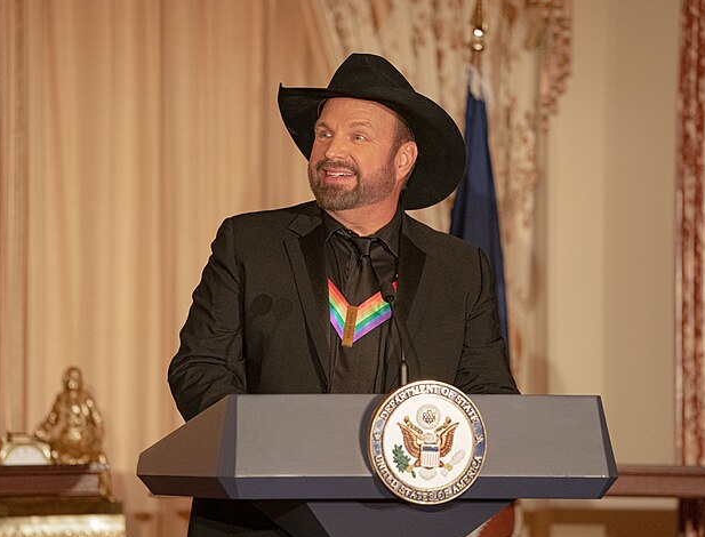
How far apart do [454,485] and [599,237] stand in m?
6.19

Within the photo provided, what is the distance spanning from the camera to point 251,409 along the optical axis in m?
2.67

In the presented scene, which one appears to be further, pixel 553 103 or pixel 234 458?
pixel 553 103

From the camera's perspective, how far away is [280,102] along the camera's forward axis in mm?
4246

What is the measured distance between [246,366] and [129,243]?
193 inches

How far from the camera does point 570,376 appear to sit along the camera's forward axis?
871cm

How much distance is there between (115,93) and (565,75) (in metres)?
1.99

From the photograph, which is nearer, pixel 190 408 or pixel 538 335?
pixel 190 408

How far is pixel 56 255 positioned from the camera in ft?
27.8

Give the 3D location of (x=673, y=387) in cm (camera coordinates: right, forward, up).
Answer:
(140, 859, -52)

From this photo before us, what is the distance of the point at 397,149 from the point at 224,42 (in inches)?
188

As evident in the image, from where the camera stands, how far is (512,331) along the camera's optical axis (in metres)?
8.64

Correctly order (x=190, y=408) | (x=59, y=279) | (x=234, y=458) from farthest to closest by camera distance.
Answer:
(x=59, y=279)
(x=190, y=408)
(x=234, y=458)

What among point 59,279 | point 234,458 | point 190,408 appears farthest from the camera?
point 59,279

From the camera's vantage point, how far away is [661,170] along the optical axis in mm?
8758

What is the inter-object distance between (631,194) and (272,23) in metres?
1.78

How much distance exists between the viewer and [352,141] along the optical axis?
391cm

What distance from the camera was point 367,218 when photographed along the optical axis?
4007 mm

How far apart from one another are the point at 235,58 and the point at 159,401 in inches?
61.4

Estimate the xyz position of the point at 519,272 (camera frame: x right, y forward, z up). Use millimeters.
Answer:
(744, 8764, -18)

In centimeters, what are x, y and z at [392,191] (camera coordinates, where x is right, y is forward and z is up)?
(8, 403, 16)

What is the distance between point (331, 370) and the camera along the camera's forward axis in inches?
143
